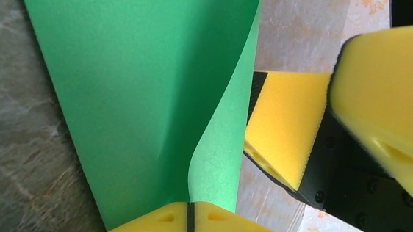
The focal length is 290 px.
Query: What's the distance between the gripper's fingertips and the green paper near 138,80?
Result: around 4.8 centimetres
